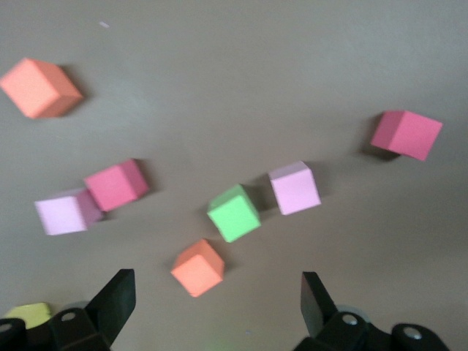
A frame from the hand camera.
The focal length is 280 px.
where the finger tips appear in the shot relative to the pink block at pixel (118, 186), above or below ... below
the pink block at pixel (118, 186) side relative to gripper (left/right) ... left
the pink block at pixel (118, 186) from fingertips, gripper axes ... left by 0.173 meters, then up by 0.026 meters, then forward by 0.276 meters
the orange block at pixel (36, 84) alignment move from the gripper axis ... left by 0.272 meters, then up by 0.174 meters
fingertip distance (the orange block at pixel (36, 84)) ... 0.408 meters
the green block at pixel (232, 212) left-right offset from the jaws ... right by 0.004 meters
